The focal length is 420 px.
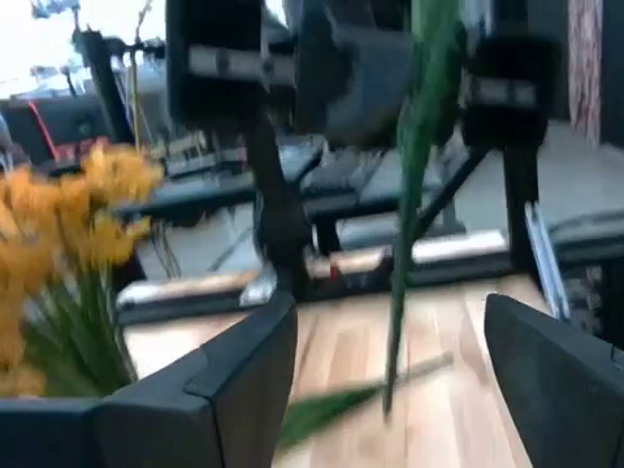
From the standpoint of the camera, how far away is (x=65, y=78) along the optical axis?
4647 millimetres

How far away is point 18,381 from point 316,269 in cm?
54.4

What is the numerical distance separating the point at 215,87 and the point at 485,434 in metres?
0.355

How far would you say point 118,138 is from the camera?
107.1 centimetres

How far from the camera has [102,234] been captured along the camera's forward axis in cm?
24.6

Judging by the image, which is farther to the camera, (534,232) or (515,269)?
(515,269)

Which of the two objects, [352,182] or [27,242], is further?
[352,182]

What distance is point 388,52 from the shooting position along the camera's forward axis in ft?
0.462

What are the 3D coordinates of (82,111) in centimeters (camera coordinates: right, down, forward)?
(-207.9, -112.1, 405.5)

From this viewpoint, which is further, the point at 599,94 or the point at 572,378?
the point at 599,94

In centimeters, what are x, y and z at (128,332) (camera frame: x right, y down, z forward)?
(-30.6, 16.5, 73.7)

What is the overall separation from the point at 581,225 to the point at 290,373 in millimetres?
729

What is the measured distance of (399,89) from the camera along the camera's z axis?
0.136 metres

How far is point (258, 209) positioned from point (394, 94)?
50.7cm

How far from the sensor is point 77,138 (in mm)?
4081

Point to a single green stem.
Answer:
[410, 195]

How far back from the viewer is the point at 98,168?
24.5cm

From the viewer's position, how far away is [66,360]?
0.238 metres
